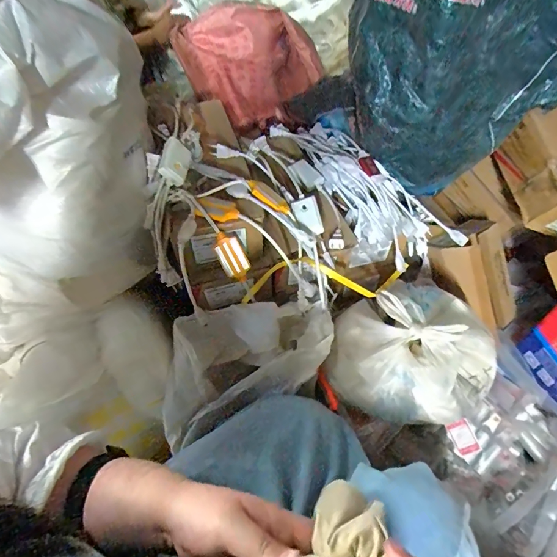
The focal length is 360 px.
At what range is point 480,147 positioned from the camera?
82.6cm

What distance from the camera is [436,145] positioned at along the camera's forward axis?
77.0 cm

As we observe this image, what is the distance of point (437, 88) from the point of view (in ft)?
2.223

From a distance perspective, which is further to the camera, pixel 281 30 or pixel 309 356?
pixel 281 30

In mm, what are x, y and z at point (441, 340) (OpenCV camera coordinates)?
(264, 100, 585)

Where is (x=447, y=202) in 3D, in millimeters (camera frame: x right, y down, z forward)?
(505, -227, 1077)

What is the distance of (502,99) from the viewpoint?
2.472 ft

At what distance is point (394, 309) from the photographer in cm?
59.9

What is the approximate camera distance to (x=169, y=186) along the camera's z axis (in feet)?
2.040

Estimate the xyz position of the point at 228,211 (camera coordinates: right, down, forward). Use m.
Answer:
(-0.083, -0.111, 0.596)

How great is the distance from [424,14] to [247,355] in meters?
0.677

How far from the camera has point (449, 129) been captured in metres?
0.754

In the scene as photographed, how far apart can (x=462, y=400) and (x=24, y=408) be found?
676mm

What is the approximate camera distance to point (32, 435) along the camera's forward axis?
0.369 m

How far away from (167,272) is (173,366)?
180mm

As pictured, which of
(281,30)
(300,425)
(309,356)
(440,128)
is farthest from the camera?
(281,30)

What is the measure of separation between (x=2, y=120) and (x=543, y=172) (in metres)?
0.992

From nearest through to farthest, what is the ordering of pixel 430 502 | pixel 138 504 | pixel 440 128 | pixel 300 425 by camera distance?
pixel 138 504 < pixel 430 502 < pixel 300 425 < pixel 440 128

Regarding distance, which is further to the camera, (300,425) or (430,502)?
(300,425)

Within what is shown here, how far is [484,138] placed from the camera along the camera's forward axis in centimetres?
80.9

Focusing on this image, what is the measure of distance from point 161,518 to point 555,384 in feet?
2.888

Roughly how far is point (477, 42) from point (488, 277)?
0.512 metres

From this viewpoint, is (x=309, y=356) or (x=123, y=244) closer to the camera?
(x=123, y=244)
